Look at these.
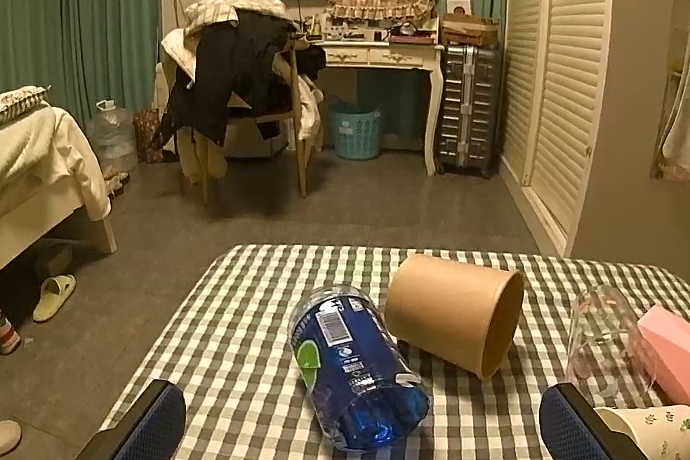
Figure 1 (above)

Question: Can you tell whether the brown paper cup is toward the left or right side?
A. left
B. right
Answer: B

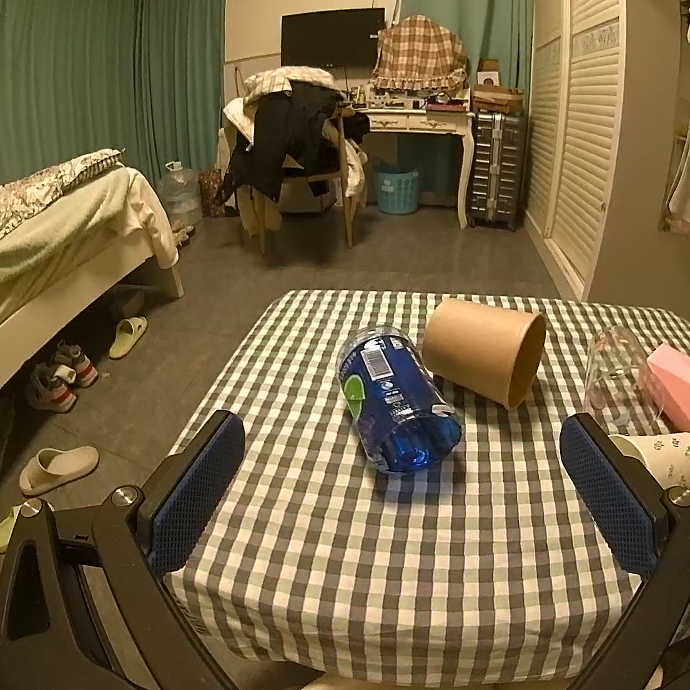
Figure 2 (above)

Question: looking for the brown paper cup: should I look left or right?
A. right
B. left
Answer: A

